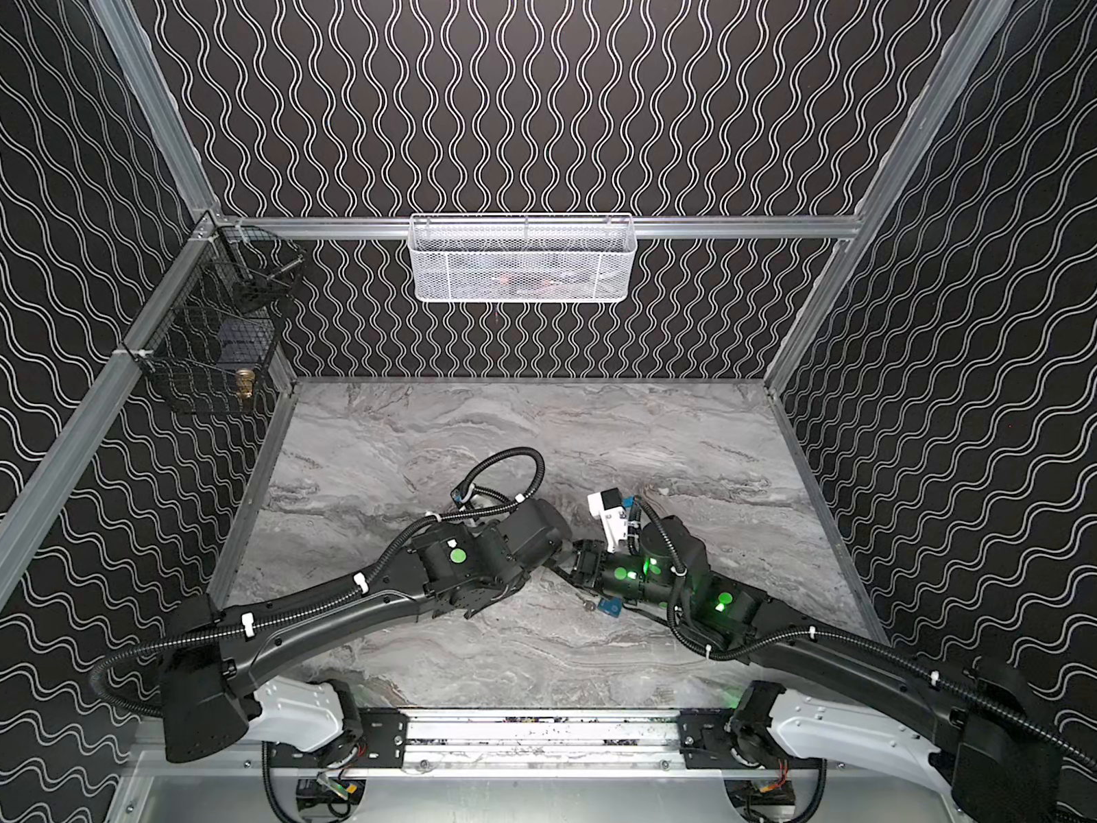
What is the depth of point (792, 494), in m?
1.029
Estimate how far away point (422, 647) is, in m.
0.845
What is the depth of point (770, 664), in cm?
54.4
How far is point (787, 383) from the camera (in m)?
1.227
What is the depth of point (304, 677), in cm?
82.0
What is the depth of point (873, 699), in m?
0.478
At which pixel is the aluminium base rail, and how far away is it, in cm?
(437, 742), 76.8 cm
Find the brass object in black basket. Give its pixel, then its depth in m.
(245, 375), 0.828 m
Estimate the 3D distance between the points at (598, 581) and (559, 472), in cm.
41.5
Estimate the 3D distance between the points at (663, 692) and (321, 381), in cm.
98.1
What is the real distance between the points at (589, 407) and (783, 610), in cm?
67.9
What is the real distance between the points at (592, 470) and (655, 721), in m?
0.466
